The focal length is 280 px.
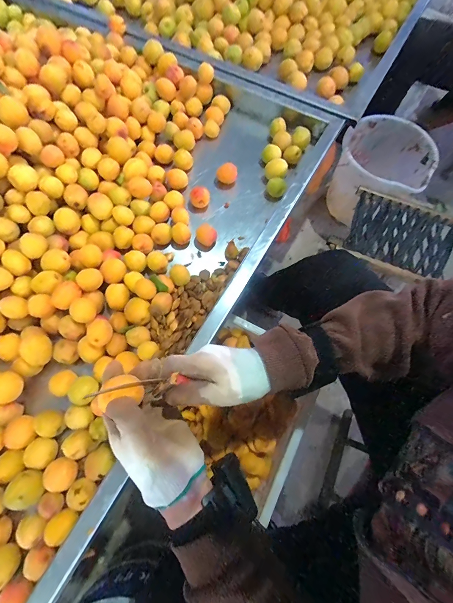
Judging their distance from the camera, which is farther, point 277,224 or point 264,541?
point 277,224

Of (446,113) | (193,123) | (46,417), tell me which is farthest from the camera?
(446,113)

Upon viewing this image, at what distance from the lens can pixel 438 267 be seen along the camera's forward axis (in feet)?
2.186

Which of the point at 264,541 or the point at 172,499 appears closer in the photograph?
the point at 172,499

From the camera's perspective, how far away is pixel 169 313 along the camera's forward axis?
46.7 cm

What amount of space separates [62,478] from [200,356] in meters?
0.271

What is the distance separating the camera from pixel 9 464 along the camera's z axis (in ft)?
1.238

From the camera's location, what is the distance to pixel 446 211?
98.6 cm

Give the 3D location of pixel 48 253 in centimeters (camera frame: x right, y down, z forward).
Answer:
(-28.9, -7.8, 45.7)

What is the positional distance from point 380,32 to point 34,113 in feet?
2.789

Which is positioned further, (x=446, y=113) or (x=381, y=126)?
(x=446, y=113)

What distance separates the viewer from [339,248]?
0.687 metres

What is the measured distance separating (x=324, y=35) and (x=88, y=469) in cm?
106.0

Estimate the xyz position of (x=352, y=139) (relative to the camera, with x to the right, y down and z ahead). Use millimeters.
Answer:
(392, -506, 878)

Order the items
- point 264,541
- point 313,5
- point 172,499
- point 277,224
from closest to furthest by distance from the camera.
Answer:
point 172,499 < point 264,541 < point 277,224 < point 313,5

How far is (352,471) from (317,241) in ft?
2.290

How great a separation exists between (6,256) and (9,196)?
10.7 cm

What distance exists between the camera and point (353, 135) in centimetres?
87.0

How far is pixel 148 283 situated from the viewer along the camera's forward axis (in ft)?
1.509

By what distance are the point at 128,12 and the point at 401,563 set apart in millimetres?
1204

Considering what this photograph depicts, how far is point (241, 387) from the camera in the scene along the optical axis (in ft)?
0.985

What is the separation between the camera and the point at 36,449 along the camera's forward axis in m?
0.384

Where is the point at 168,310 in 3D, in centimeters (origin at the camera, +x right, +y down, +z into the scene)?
(-9.6, 1.5, 46.6)
